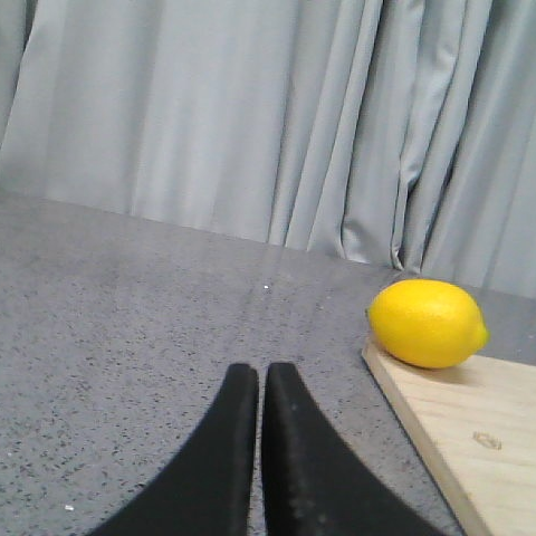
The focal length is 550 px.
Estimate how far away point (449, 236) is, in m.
0.811
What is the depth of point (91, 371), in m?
0.353
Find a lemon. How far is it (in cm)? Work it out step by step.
Position in the image: (424, 321)
Endpoints: (382, 345), (474, 299)
Size in the image = sqrt((474 - 382)^2 + (345 - 299)^2) = 103 px
True size ≈ 7.6 cm
Depth = focal length * true size / size in the image = 550 * 7.6 / 103 = 40.6 cm
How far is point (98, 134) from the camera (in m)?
0.746
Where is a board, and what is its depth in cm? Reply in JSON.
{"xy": [516, 441], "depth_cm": 35.2}
